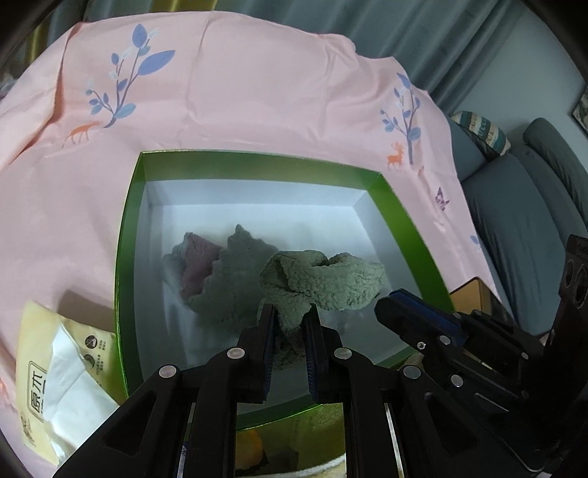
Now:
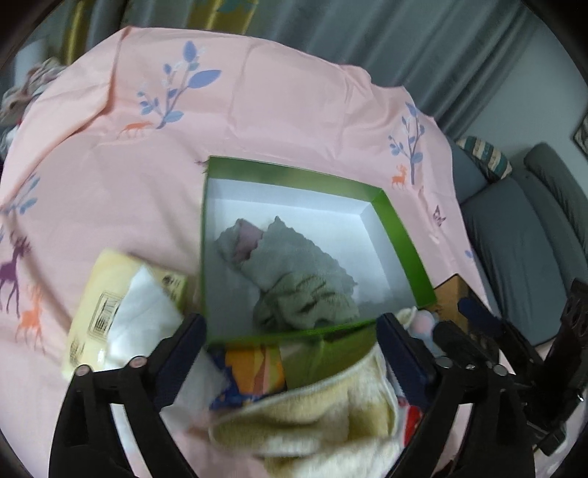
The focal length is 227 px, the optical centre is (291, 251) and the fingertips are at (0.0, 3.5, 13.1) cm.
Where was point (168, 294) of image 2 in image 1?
[93, 363]
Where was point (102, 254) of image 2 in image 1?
[26, 309]
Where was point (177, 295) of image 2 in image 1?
[104, 362]
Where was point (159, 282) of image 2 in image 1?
[80, 347]
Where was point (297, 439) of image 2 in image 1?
out of view
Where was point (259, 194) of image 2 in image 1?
[220, 193]
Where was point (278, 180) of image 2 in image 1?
[244, 173]
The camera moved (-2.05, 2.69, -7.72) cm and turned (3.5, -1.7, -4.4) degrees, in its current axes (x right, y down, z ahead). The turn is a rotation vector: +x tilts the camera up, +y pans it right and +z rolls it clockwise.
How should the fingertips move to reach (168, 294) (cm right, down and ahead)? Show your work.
In image 1: (93, 363)
Lens distortion: too large to triangulate
Estimated depth ≈ 15.7 cm
Right of the camera ≈ -9.6 cm
Down from the camera ≈ 3.4 cm
Offset = (right, down, depth) − fingertips = (-9.6, 3.4, 15.7) − (0.0, 3.5, 13.1) = (-9.6, -0.1, 2.6) cm
Between the fingers? no
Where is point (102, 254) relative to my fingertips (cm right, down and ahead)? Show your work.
In image 1: (26, 309)
Lens distortion: too large to triangulate
Estimated depth ≈ 14.6 cm
Right of the camera ≈ -16.4 cm
Down from the camera ≈ 0.3 cm
Offset = (right, down, depth) − fingertips = (-16.4, 0.3, 14.6) − (0.0, 3.5, 13.1) = (-16.4, -3.2, 1.5) cm
Between the fingers? no
